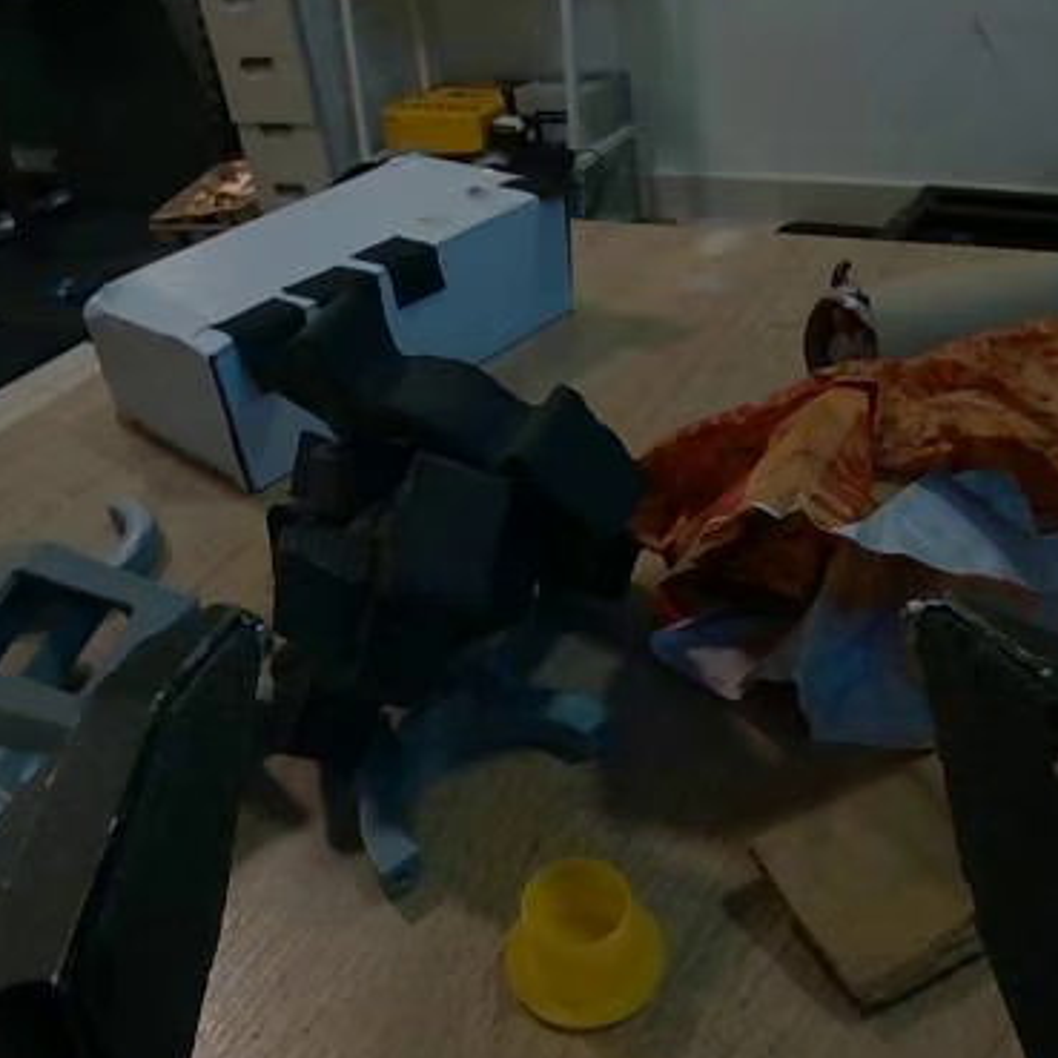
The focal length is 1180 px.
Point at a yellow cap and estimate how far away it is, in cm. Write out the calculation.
Location: (589, 939)
Edge pixels: (529, 878), (627, 1020)
Span in pixels = sqrt((627 - 529)**2 + (1020 - 878)**2) = 173 px
Physical span ~ 3.2 cm
Depth = focal length * physical span / span in pixels = 1180 * 3.2 / 173 = 21.8 cm
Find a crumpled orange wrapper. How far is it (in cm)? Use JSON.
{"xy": [956, 451], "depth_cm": 25.1}
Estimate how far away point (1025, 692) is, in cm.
8.9
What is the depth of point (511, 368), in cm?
46.9
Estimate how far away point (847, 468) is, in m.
0.243
